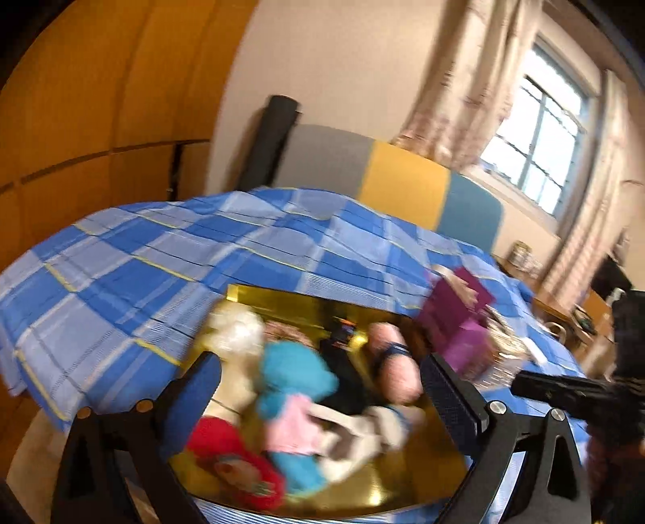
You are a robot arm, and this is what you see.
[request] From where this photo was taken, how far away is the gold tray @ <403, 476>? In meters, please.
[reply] 0.198
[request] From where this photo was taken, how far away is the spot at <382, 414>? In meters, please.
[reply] 0.216
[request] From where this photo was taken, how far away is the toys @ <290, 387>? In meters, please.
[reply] 0.214
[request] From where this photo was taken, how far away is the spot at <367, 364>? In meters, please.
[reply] 0.338
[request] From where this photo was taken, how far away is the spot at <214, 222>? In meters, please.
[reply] 0.610
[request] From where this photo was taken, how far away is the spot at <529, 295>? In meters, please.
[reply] 0.899
